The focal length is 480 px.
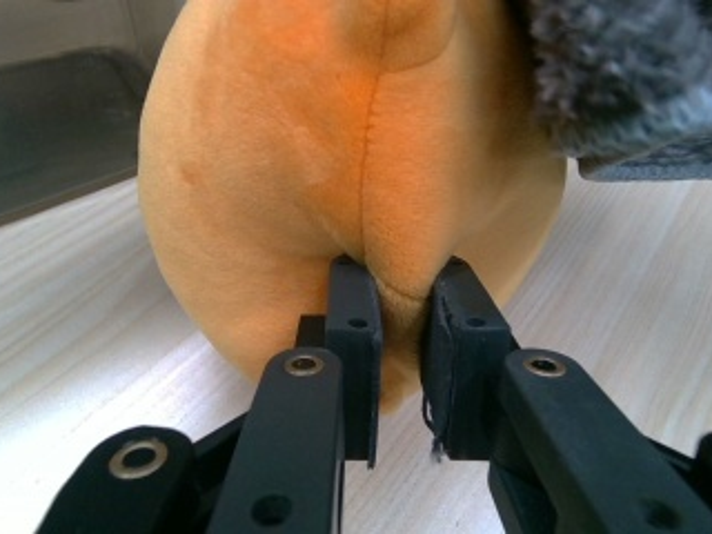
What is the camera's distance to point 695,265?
8.97 inches

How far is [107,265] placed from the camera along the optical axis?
0.193m

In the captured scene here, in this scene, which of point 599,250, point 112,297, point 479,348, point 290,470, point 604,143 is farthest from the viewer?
point 599,250

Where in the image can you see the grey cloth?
[628,67]

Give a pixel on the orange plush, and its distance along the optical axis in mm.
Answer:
(350, 167), 90 mm

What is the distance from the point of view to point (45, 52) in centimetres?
28.2

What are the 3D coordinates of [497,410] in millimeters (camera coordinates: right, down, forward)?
(23, 23, 79)

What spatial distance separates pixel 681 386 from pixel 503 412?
152mm

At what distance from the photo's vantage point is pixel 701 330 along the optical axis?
0.670 ft

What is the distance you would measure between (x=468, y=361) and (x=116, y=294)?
15.5 cm

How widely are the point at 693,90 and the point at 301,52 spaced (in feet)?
0.240

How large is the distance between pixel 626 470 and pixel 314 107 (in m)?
0.081

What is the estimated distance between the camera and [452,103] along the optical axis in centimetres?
8.1

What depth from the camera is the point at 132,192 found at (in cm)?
22.0

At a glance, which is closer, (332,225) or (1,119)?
(332,225)

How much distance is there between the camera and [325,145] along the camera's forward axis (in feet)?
0.335

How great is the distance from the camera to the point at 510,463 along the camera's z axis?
0.074 m

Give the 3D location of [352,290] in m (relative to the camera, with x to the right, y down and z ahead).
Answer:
(-0.001, 0.004, 0.089)

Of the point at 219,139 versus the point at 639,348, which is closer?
the point at 219,139
